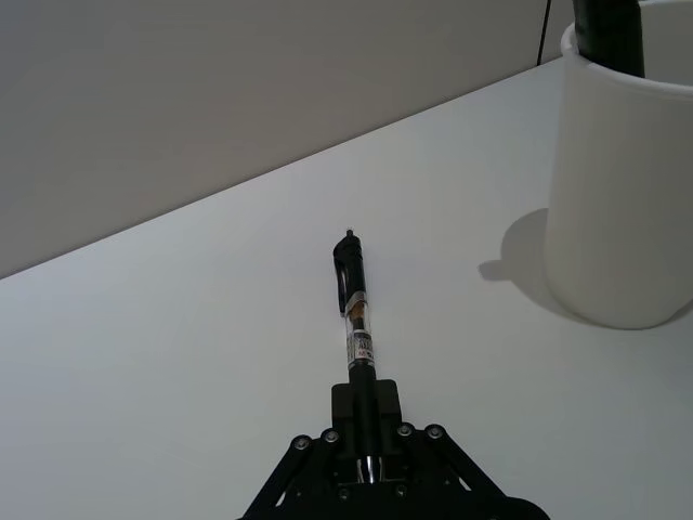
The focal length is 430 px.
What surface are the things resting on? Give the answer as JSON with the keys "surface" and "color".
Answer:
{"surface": "smooth flat tabletop", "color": "white"}
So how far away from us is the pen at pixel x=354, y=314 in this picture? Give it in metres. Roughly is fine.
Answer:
0.20 m
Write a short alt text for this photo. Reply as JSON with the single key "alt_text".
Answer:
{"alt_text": "A black robotic gripper with a black and clear pen at its jaws, above a white surface with a white cup at the right"}
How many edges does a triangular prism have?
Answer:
Nine edges
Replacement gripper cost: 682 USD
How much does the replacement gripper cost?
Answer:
682 USD
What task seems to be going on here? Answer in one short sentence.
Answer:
The gripper seems to be picking up a pen, perhaps to put it in the cup.
